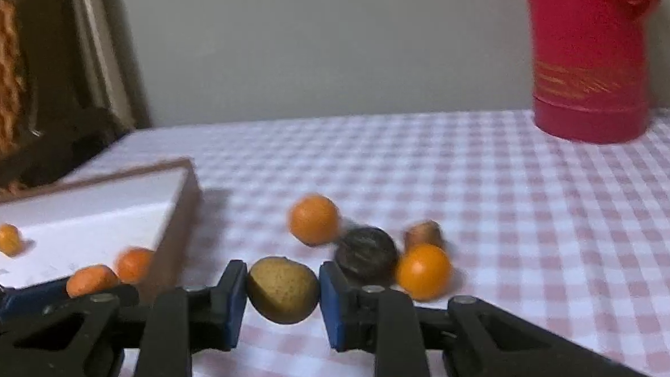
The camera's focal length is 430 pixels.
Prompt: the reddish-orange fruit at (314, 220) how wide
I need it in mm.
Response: 38 mm.

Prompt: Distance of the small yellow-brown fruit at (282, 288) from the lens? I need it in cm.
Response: 13.0 cm.

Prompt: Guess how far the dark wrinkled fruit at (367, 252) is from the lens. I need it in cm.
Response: 25.5 cm.

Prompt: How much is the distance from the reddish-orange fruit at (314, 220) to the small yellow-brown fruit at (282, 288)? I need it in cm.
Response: 17.8 cm.

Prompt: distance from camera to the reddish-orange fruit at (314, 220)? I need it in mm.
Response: 306 mm.

